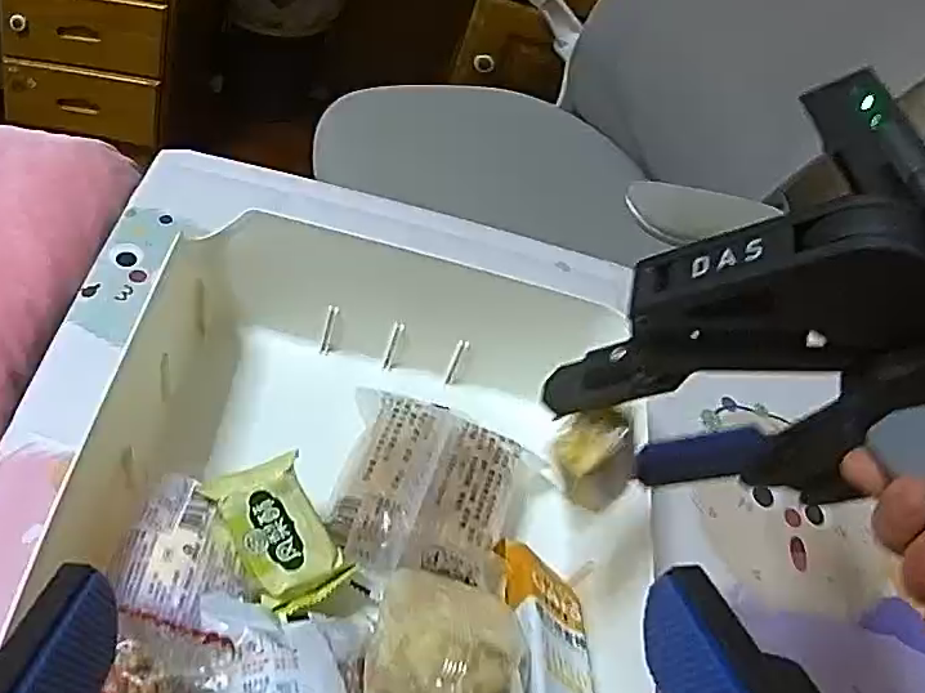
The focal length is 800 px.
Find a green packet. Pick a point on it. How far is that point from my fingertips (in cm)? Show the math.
Where the fingertips would meet: pixel (370, 576), depth ≈ 13.1 cm
Green packet: pixel (264, 509), depth ≈ 34.0 cm
Forward = object depth − fingertip depth = 34.0 − 13.1 = 20.9 cm
Right of the fingertips ≈ -4.7 cm
Down from the fingertips ≈ 2.6 cm
Straight-line distance = √(forward² + right² + down²) = √(20.9² + (-4.7)² + 2.6²) = 21.6 cm
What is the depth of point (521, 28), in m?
1.18
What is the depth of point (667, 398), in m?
0.50
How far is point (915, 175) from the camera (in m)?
0.18
